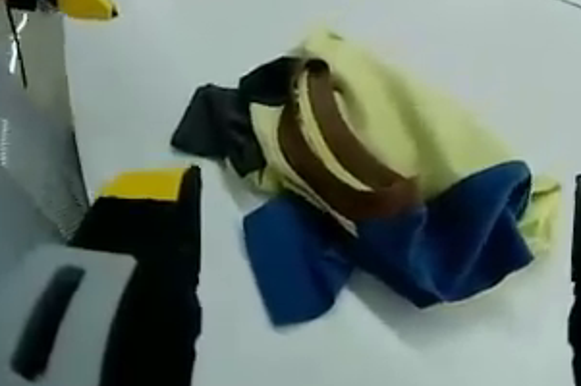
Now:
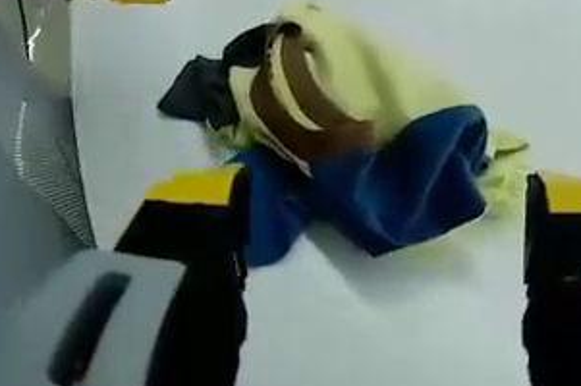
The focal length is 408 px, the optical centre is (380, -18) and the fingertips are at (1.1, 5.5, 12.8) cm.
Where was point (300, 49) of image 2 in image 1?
[328, 89]
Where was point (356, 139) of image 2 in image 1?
[406, 199]
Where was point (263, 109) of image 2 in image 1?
[293, 155]
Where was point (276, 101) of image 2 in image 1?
[309, 149]
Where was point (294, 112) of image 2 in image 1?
[329, 163]
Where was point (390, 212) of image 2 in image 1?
[440, 270]
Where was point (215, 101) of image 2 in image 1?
[236, 141]
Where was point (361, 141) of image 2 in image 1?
[411, 200]
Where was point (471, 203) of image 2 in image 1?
[520, 257]
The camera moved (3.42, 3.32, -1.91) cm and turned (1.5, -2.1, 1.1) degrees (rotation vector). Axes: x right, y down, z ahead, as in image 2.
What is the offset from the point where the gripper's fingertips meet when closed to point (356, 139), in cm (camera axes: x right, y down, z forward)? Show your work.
Match in image 1: (406, 199)
Lens distortion: too large to triangulate
Estimated depth: about 20.8 cm
Right of the camera: about -1.3 cm
Down from the camera: about 8.5 cm
From the fingertips = (right, down, depth) - fingertips = (-1.3, 8.5, 20.8) - (1.1, 5.5, 12.8) = (-2.4, 3.0, 8.0) cm
Between the fingers? no
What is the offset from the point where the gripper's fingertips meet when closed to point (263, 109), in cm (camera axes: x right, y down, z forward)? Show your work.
Match in image 1: (293, 155)
Lens distortion: too large to triangulate
Estimated depth: about 25.2 cm
Right of the camera: about -7.7 cm
Down from the camera: about 8.3 cm
From the fingertips = (right, down, depth) - fingertips = (-7.7, 8.3, 25.2) - (1.1, 5.5, 12.8) = (-8.8, 2.8, 12.4) cm
Between the fingers? no
